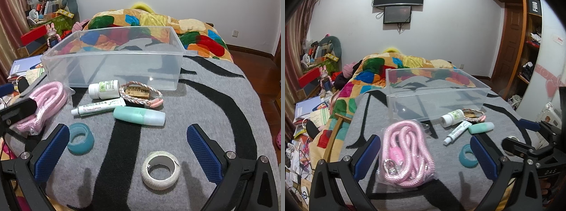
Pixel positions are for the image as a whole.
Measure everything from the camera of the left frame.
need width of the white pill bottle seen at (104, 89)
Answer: Roughly 2.9 centimeters
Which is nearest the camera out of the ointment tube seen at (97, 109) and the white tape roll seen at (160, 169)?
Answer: The white tape roll
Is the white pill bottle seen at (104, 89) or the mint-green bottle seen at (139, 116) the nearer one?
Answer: The mint-green bottle
